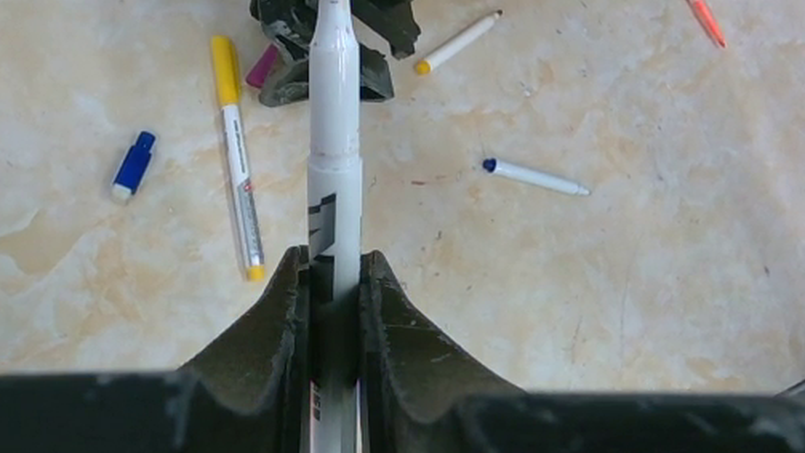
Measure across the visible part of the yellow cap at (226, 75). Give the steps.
Actual size ~ 4.1 cm
Edges: (221, 35), (230, 103)
Apparent size = sqrt((230 - 221)**2 + (103 - 35)**2) = 69 px
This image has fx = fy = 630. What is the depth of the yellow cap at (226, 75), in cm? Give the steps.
Distance = focal length * actual size / apparent size = 630 * 4.1 / 69 = 37.4 cm
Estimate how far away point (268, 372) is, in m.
0.080
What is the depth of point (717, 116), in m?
0.501
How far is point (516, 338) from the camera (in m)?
0.395
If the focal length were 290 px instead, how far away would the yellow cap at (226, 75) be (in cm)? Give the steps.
Distance = focal length * actual size / apparent size = 290 * 4.1 / 69 = 17.2 cm
